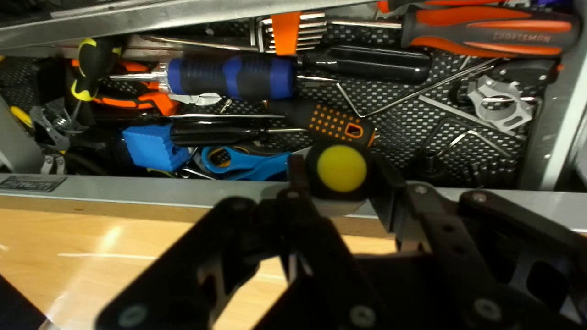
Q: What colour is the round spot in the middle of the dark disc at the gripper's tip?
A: Yellow
Q: 30 inches — is the blue-handled screwdriver at (234,76) closer than that to the camera? Write 1 for yes and 0 for no.
A: 1
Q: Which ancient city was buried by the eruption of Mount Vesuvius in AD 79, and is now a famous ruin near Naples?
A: Pompeii
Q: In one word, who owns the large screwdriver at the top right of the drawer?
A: I can't tell who owns it from the photo.
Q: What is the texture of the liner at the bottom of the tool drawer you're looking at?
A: It's a black mesh-like liner with a pattern of small holes.
Q: How far off is pixel (257,230) from pixel (417,145)? Report lengths in inches.
A: It comes to 12.2 inches.
Q: How much is the distance from the blue-handled screwdriver at (234,76) to pixel (343,225)? Report lengths in inches.
A: Somewhere around 7.7 inches.
